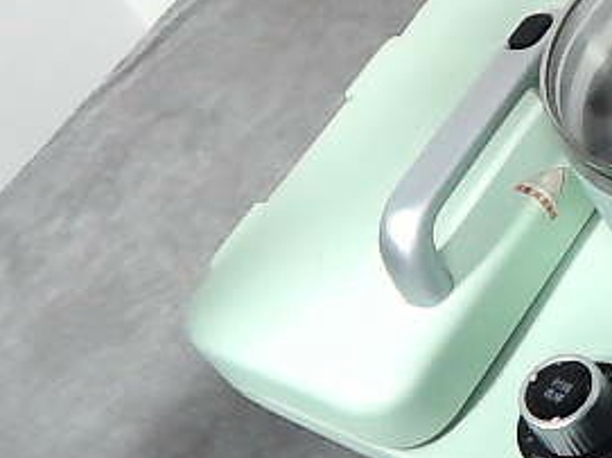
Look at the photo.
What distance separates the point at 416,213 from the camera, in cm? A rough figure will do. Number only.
40
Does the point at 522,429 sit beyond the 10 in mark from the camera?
yes
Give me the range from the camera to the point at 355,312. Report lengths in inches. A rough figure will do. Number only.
17
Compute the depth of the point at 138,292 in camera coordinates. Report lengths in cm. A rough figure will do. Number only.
72
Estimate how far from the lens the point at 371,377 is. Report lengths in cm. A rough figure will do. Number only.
40
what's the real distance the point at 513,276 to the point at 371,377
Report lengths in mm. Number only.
71
